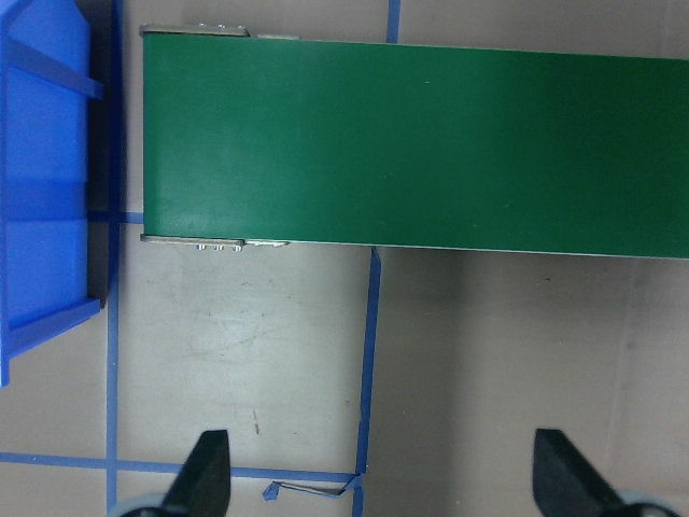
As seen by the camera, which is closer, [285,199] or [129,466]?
[285,199]

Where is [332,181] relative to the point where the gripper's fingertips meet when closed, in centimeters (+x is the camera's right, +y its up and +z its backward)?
(-2.4, 11.8, -22.2)

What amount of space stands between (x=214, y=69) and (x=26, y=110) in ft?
0.434

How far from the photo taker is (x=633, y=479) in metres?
0.488

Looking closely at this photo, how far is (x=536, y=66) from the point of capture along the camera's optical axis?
374 millimetres

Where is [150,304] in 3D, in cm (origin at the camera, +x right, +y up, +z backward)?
(-18.3, -4.1, -46.4)

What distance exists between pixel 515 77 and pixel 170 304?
1.155 ft

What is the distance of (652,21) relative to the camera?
1.438 feet

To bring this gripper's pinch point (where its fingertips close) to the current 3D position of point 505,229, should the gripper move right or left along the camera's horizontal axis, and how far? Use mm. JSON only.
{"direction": "right", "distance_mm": 110}

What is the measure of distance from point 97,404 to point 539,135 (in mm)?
459

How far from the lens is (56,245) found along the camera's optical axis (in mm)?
400

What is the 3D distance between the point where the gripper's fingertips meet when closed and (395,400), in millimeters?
327

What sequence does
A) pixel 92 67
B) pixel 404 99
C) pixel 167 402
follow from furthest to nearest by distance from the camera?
1. pixel 167 402
2. pixel 92 67
3. pixel 404 99

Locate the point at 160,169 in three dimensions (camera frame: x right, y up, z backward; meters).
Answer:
(-0.141, 0.069, -0.379)

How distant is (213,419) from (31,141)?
0.931 ft

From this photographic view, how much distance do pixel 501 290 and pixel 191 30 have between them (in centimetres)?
33.9

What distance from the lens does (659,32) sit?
0.439 meters

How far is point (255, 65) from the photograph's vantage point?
0.371m

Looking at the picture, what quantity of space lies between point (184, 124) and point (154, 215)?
73 mm

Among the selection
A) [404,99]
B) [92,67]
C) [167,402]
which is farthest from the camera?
[167,402]

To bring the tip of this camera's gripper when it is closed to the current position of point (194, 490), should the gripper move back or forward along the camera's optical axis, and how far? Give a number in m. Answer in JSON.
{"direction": "back", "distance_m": 0.048}

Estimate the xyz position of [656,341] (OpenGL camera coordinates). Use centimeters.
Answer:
(29.3, -7.7, -47.2)

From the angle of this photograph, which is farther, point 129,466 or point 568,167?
point 129,466

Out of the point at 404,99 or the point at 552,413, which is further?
the point at 552,413

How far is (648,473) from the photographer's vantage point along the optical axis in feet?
1.599

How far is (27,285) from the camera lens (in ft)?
1.193

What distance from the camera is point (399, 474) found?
48.5cm
